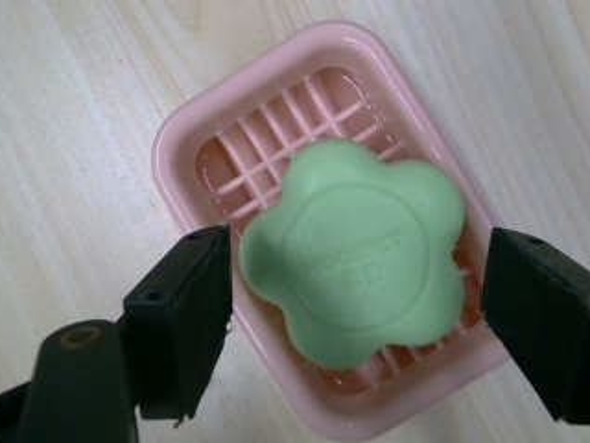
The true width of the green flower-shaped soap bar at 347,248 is 5.7 centimeters.
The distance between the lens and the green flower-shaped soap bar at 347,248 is 10.5 centimeters.
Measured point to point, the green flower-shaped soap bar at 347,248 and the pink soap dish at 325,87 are 6.8 centimeters apart.
